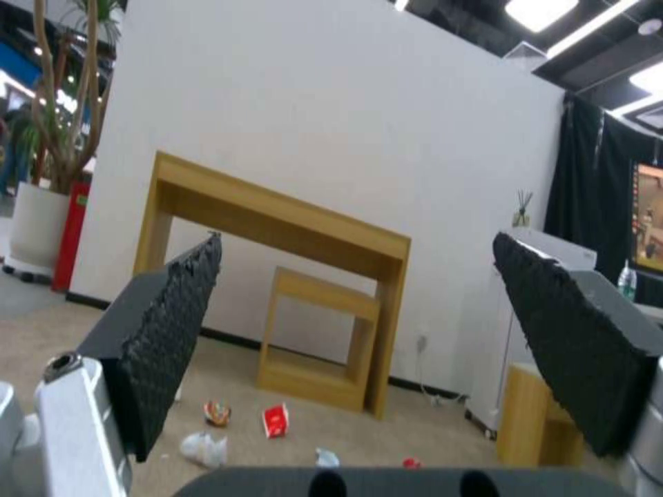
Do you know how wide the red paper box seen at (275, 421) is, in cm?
Maybe 10.0 centimeters.
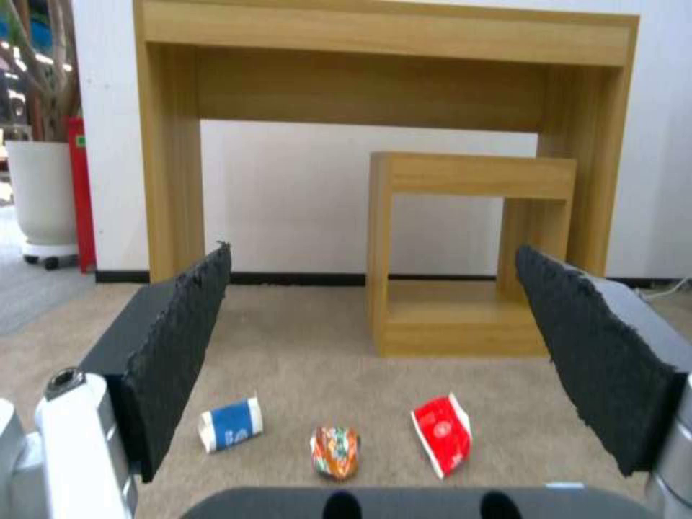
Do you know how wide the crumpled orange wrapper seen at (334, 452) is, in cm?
Maybe 8.7 centimeters.
